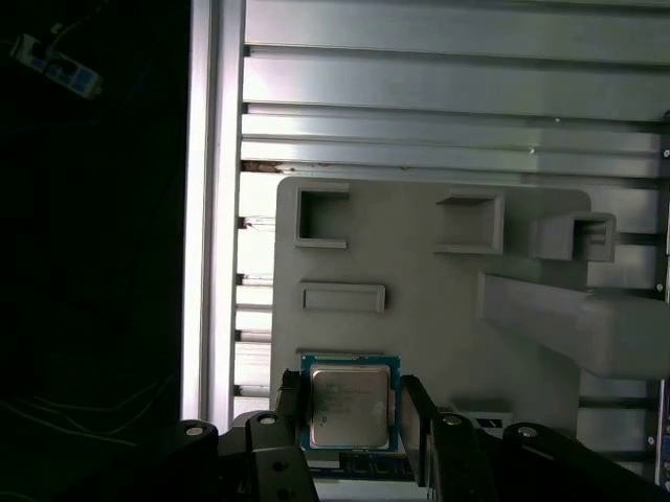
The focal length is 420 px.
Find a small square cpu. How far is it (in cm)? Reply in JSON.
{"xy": [354, 387], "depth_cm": 15.5}
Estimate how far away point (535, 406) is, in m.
0.289
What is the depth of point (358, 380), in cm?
15.5
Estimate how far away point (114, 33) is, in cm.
109.1
